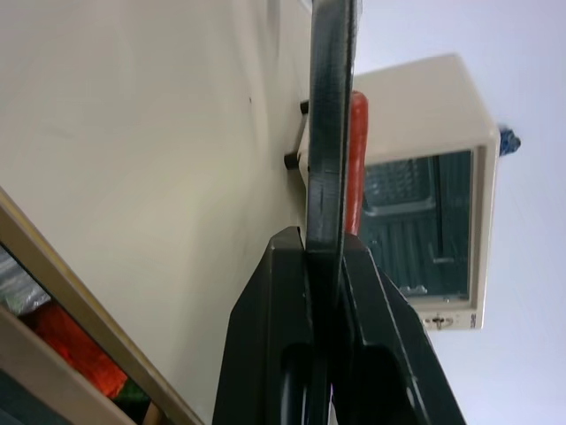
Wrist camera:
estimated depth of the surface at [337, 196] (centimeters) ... 6.2
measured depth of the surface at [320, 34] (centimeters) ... 6.3
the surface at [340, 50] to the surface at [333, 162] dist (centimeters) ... 2.0
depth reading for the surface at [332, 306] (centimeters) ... 6.7
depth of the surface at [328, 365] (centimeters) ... 6.5
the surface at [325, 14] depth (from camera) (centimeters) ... 6.1
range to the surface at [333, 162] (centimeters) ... 6.2
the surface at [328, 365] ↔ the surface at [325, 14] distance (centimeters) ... 6.4
